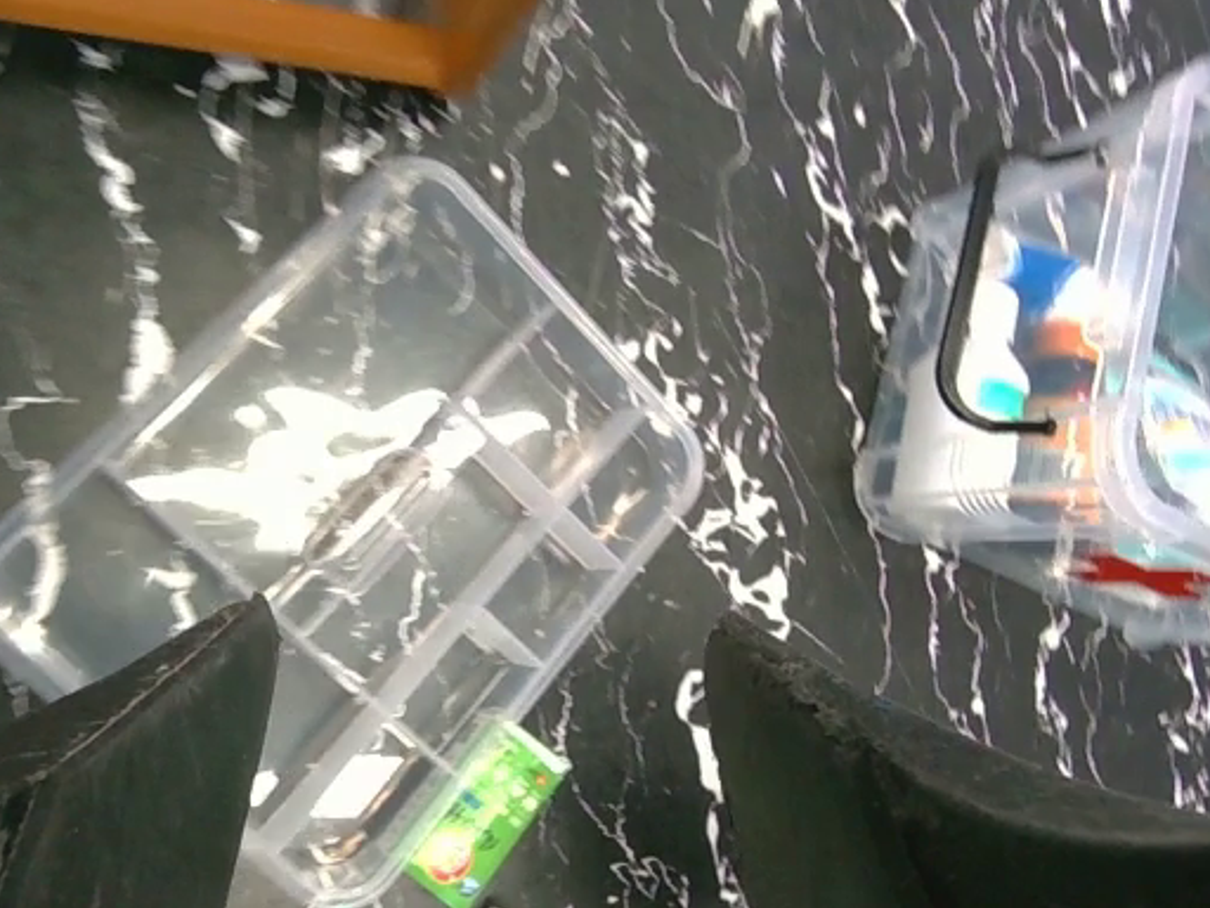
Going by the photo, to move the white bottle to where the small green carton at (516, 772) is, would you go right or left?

left

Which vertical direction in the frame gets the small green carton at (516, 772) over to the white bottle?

up

